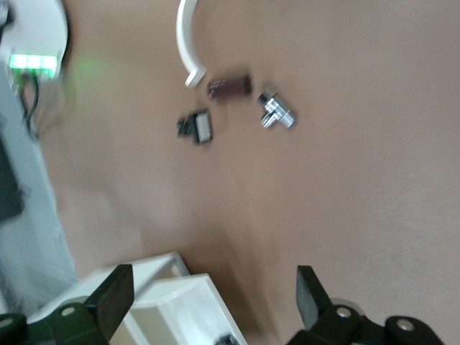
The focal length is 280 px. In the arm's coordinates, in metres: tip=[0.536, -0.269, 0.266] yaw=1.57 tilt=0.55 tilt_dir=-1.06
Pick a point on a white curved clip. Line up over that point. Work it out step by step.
White curved clip: pixel (184, 30)
Going straight down, the gripper lands at: (315, 160)
Gap right in the image ~ -0.199 m
Gap up in the image ~ 0.178 m
Image right, in the arm's axes = (cos(yaw), sin(yaw)) = (cos(1.57), sin(1.57)) = (0.001, 1.000)
Image up, in the arm's axes = (-sin(yaw), cos(yaw)) = (-1.000, 0.001)
Move = gap right * image right + gap up * image up = -0.199 * (0.001, 1.000) + 0.178 * (-1.000, 0.001) = (-0.178, -0.199) m
Goal = tip + move = (0.536, -0.269) + (-0.178, -0.199) = (0.358, -0.468) m
Length of the move = sqrt((-0.178)**2 + (-0.199)**2) = 0.267 m
Lined up to begin with (within 0.02 m)? 0.267 >= 0.02, so no
